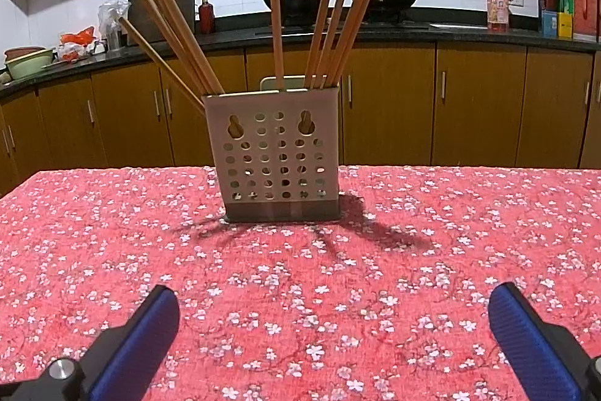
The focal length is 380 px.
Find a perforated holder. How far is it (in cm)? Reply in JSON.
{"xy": [273, 143], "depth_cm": 36.9}
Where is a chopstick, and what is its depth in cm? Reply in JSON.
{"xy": [324, 13], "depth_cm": 28.9}
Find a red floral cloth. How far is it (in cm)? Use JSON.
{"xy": [334, 378], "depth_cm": 22.6}
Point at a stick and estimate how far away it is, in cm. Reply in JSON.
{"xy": [324, 54], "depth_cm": 32.1}
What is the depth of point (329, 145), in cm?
37.3
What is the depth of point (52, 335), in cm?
23.7
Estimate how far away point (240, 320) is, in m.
0.275
